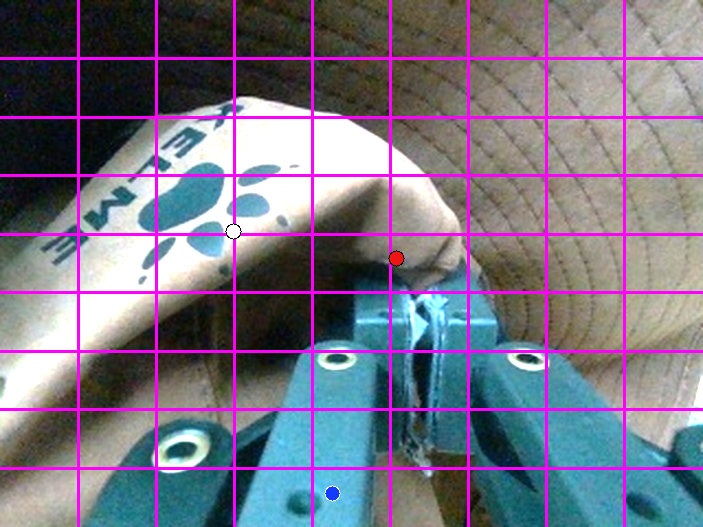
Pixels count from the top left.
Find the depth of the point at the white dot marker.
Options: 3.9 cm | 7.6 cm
7.6 cm
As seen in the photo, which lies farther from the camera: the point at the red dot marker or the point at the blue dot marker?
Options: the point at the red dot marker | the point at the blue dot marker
the point at the red dot marker
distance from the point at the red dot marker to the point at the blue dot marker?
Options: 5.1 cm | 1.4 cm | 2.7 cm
5.1 cm
